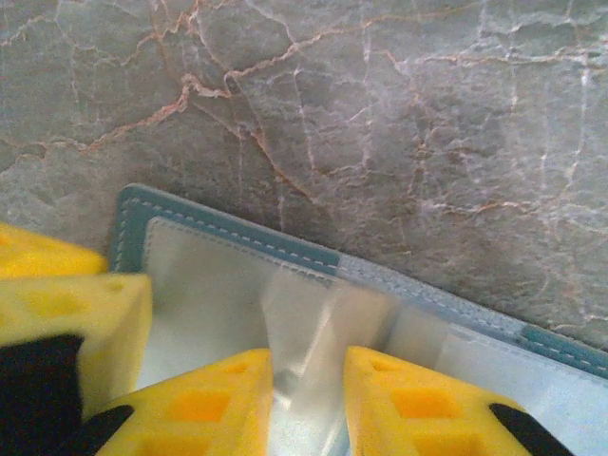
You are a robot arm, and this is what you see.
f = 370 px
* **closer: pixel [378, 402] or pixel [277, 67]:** pixel [378, 402]
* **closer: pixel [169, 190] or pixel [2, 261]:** pixel [2, 261]
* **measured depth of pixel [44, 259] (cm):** 9
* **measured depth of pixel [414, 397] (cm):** 7
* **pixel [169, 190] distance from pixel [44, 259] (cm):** 3
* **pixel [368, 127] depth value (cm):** 8
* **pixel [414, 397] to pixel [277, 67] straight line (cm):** 8
